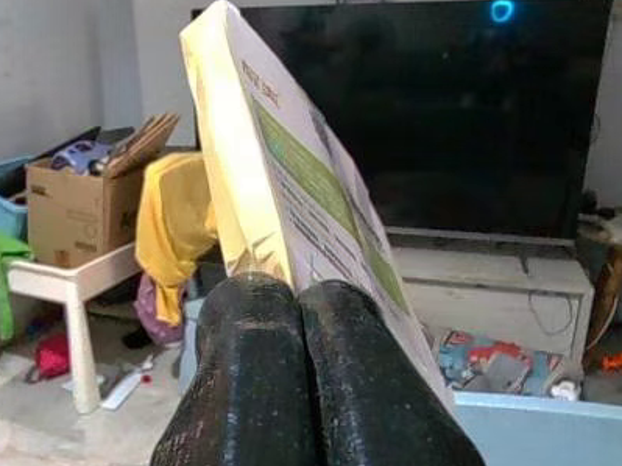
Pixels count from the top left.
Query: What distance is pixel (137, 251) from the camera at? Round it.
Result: ~59 inches
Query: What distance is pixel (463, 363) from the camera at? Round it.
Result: ~59 inches
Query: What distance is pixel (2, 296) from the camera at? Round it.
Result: ~60 inches
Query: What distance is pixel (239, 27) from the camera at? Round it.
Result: ~6 inches
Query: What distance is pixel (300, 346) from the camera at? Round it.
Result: ~3 inches
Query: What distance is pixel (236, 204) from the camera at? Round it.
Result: ~5 inches
